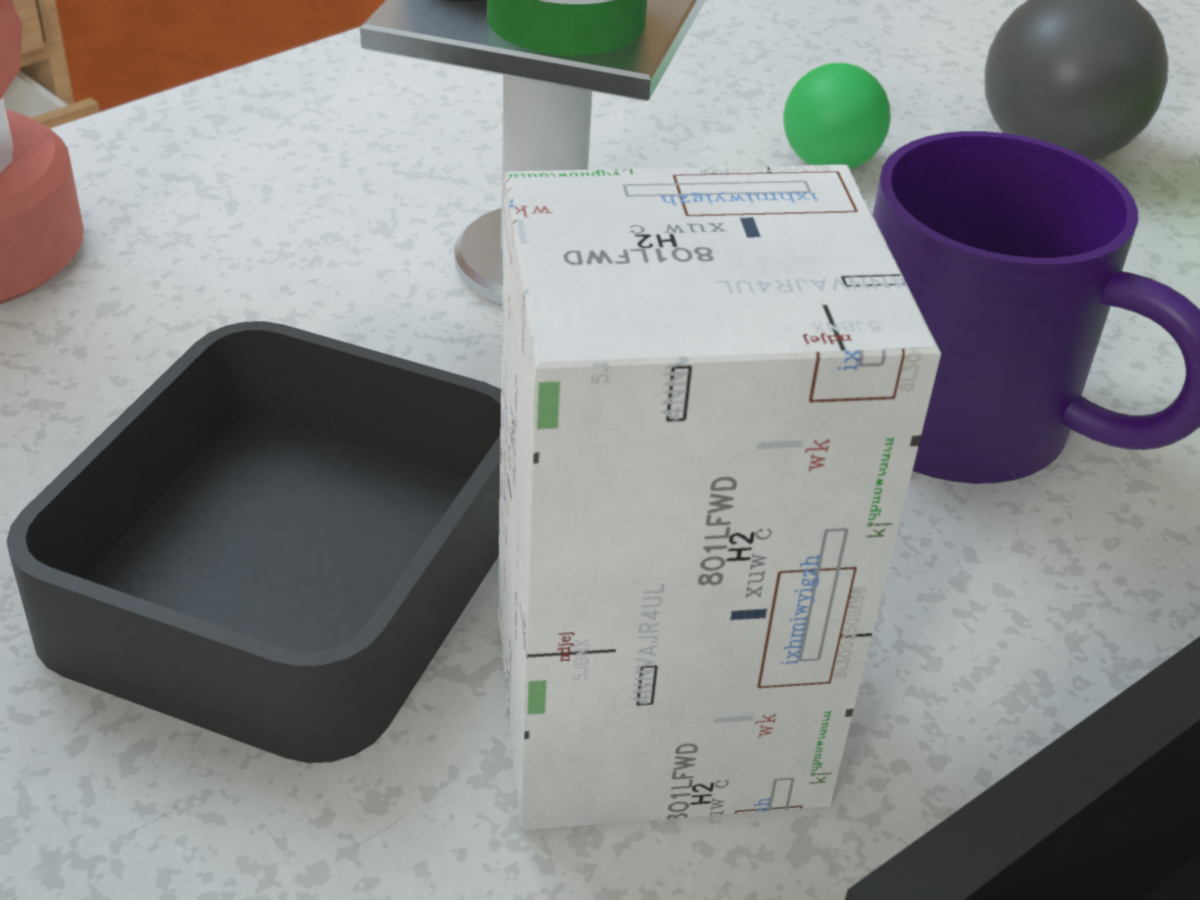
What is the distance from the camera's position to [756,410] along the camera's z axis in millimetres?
273

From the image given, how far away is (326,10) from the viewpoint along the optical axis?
7.946 feet

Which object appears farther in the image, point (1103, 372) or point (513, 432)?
point (1103, 372)

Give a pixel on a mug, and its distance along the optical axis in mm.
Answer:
(1022, 306), 406 mm

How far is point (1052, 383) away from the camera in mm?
427

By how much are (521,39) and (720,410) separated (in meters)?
0.191

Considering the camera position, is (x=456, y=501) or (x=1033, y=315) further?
(x=1033, y=315)

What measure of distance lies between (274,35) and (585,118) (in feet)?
6.574

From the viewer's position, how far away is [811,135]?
559mm

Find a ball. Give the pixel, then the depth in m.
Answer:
(1077, 73), 0.548 m

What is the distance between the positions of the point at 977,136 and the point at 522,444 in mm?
218

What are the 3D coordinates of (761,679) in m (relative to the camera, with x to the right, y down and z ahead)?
(0.034, 0.048, 0.322)

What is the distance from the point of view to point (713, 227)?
297 mm

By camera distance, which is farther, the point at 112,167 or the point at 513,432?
the point at 112,167

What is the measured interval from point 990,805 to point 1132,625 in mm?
159

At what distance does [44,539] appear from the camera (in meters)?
0.373

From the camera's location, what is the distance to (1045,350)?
417 millimetres

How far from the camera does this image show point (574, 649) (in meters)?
0.308

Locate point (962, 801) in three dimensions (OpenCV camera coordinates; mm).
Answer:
(85, 82, 359)
